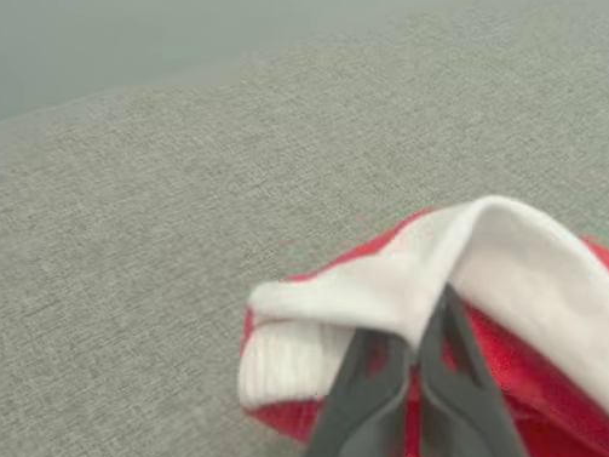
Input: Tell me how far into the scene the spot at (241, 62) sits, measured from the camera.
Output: Roughly 33.0 centimeters.
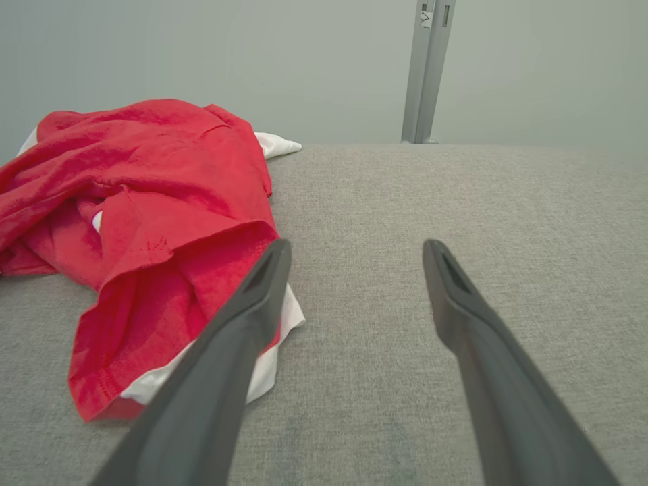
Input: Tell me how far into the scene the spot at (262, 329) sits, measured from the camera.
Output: Roughly 8.3 centimeters.
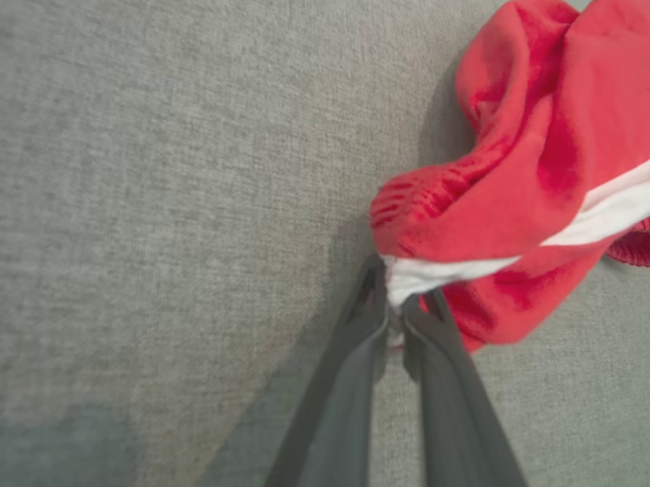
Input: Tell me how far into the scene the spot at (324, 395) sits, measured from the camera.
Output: Roughly 6.3 centimeters.
